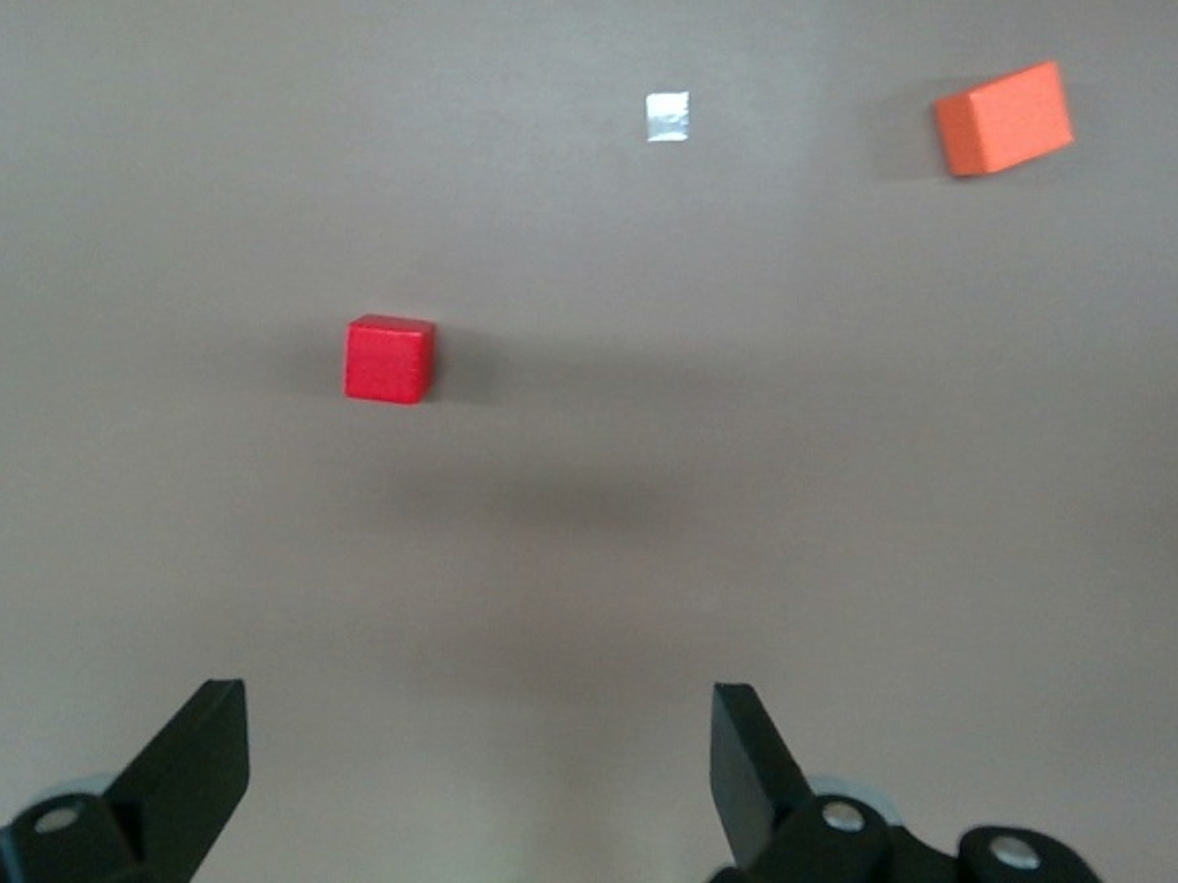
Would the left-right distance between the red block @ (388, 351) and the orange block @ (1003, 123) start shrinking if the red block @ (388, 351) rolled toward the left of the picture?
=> no
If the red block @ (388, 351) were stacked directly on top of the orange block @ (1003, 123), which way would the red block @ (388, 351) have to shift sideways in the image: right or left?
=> right
